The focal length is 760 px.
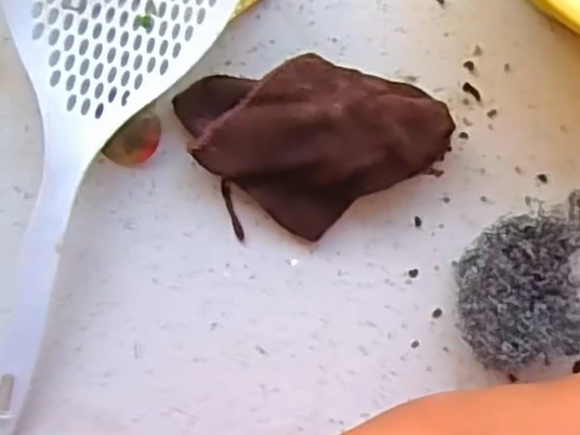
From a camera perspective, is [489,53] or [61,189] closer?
[61,189]

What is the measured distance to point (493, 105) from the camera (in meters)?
0.47

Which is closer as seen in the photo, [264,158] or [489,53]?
[264,158]

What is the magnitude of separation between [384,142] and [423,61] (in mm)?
78

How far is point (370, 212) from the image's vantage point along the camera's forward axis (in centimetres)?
45.6

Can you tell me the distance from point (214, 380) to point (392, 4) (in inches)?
9.82

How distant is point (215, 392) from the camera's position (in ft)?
1.45

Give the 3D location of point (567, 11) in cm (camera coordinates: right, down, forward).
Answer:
(13.8, -10.3, 37.7)

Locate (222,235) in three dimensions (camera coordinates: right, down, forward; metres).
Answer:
(-0.040, 0.011, 0.449)

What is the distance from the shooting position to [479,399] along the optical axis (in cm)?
28.2

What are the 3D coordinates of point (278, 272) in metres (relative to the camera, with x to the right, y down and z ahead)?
(-0.007, 0.032, 0.451)

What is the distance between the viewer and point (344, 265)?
0.45 m

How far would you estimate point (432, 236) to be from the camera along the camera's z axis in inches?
18.15

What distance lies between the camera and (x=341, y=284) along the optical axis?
1.487 ft

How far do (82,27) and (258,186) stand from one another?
0.452ft

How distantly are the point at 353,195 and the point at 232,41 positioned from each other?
0.384 feet

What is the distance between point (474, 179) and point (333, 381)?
150 mm

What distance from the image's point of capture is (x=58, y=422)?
0.44 m

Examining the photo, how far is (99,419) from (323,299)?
14.8cm

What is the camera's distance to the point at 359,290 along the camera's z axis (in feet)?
1.49
